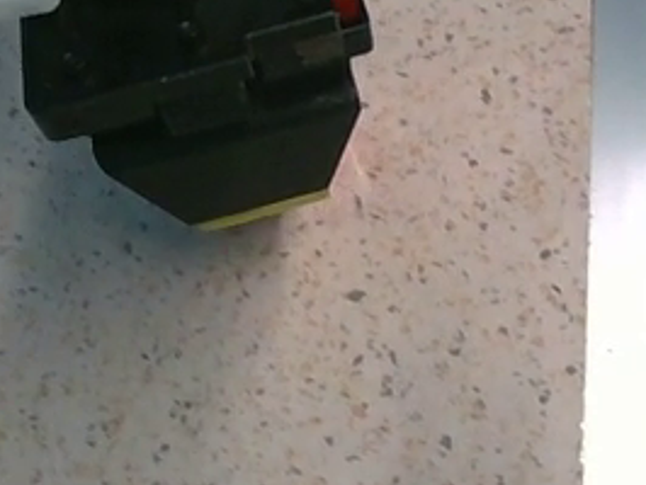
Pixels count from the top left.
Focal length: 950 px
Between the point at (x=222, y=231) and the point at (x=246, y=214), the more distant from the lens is the point at (x=222, y=231).
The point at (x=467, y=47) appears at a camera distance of 29.3 cm.
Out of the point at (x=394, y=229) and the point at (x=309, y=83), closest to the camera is the point at (x=309, y=83).
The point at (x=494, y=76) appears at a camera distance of 28.7 cm.
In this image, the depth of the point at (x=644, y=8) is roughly 28.6 cm.
